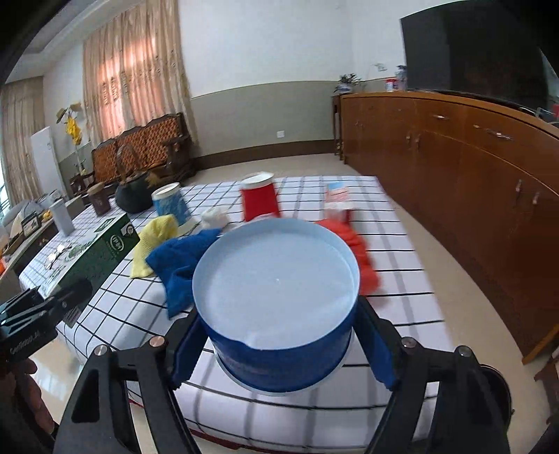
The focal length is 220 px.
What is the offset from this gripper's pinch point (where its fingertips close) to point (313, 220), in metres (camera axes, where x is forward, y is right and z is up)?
(0.211, 0.050, 0.069)

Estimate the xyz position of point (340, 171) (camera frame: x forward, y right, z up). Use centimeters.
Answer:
(192.7, 56.8, 66.3)

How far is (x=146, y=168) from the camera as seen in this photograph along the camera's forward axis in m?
1.807

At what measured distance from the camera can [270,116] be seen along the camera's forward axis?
2265 millimetres

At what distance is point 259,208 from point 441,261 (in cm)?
97.3

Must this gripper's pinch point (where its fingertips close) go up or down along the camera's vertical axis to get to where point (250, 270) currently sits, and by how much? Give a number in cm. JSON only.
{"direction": "up", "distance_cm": 2.4}

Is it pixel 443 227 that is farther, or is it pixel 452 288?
pixel 443 227

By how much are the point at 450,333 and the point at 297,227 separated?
0.806 meters

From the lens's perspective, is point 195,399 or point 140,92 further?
point 140,92

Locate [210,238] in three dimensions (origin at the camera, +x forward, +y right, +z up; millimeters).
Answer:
(266, -91, 4)

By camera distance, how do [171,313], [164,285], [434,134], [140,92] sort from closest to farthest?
[171,313] < [164,285] < [434,134] < [140,92]

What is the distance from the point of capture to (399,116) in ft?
3.340

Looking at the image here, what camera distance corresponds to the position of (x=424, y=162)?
931 mm

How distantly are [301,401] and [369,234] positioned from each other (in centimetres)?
23.9

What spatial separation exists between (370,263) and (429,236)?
1.080 m

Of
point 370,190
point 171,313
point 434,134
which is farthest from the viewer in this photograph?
point 434,134

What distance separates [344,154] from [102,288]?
2327 mm

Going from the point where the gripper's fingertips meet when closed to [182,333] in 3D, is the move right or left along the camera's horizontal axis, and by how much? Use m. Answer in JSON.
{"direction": "left", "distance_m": 0.043}

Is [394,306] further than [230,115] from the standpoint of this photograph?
No

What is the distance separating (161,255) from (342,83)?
2594 millimetres

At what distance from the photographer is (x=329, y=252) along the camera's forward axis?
95mm

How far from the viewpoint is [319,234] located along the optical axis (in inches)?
3.96

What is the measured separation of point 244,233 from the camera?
0.343 ft

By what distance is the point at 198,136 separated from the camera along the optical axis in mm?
2309

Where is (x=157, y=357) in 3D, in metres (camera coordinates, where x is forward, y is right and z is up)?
(0.064, -0.048, -0.045)

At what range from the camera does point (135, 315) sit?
21.0 cm

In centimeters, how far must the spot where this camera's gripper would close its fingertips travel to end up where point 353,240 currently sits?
11.5
